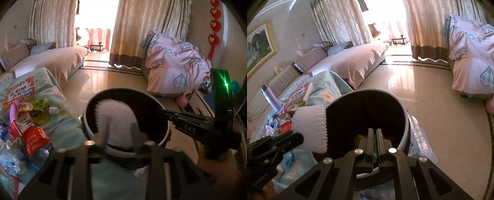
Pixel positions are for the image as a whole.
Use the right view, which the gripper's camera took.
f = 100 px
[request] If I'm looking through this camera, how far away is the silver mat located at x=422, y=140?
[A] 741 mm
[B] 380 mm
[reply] B
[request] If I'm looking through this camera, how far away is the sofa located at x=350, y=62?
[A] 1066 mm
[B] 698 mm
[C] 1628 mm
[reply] A
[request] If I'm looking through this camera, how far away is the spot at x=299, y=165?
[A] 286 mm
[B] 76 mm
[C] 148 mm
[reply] C
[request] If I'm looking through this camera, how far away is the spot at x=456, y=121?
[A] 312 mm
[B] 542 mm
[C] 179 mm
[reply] B
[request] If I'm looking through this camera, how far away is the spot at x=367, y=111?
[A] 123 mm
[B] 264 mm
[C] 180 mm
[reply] B
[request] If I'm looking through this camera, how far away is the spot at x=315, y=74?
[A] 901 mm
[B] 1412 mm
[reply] B
